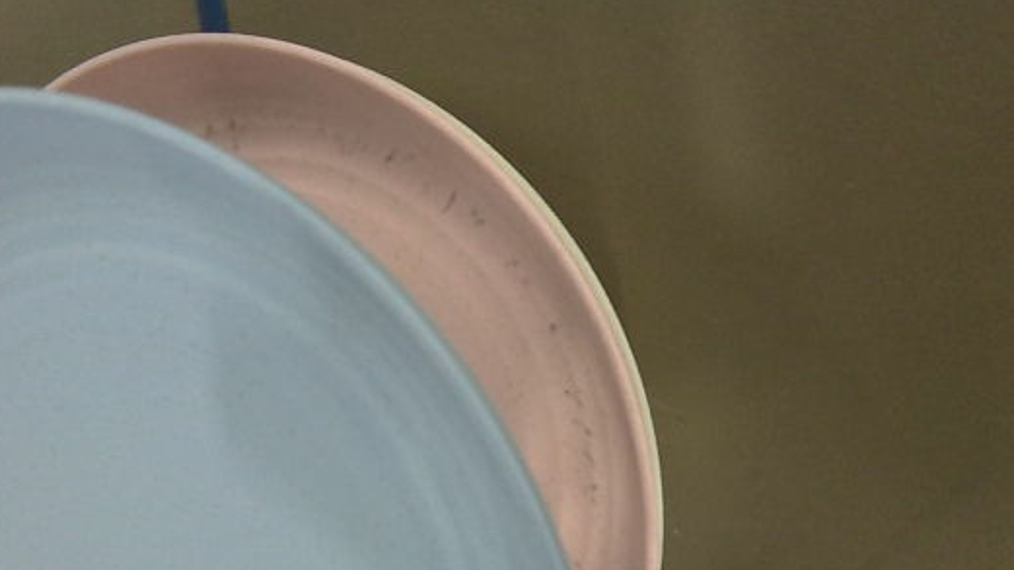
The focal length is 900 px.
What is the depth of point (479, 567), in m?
0.164
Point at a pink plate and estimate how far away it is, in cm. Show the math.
Location: (345, 137)
Opposite edges: (198, 35), (660, 548)
Size in the image = √((660 - 198)² + (548 - 35)²) = 690 px
True size ≈ 16.6 cm
Distance = focal length · true size / size in the image = 900 · 16.6 / 690 = 21.7 cm
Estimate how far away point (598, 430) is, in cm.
21.9
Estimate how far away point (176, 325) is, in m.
0.174
